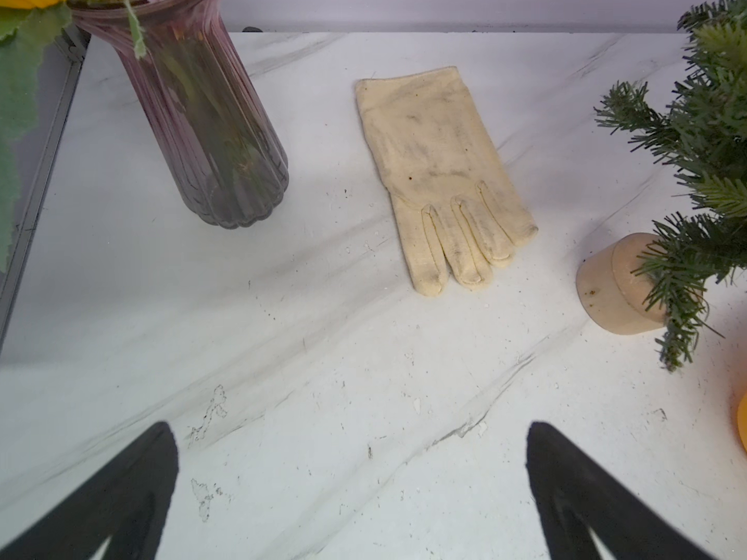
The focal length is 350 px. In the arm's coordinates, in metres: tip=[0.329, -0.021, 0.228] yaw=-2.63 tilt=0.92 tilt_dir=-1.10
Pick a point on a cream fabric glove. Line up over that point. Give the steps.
Cream fabric glove: at (443, 174)
Where the gripper would land: (345, 430)
Gap right in the picture ≈ 0.101 m
Gap up in the picture ≈ 0.227 m
Picture right, in the arm's axes = (cos(yaw), sin(yaw)) = (cos(-2.63), sin(-2.63)) = (-0.872, -0.490)
Picture up, in the arm's axes = (-sin(yaw), cos(yaw)) = (0.490, -0.872)
Move = gap right × picture right + gap up × picture up = 0.101 × (-0.872, -0.490) + 0.227 × (0.490, -0.872) = (0.023, -0.247) m
Target = tip + move = (0.329, -0.021) + (0.023, -0.247) = (0.352, -0.268) m
Length of the move = √(0.023² + (-0.247)²) = 0.248 m
Lined up before the move (within 0.02 m)? 0.248 ≥ 0.02, so no
